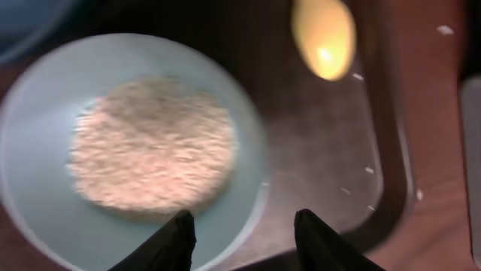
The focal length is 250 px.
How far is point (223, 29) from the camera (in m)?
0.147
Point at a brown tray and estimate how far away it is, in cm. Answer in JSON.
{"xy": [316, 165], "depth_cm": 16.9}
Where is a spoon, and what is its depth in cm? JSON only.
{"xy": [323, 38], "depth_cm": 14.5}
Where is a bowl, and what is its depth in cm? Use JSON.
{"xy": [34, 173], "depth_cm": 11.8}
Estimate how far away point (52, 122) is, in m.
0.120
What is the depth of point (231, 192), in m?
0.148
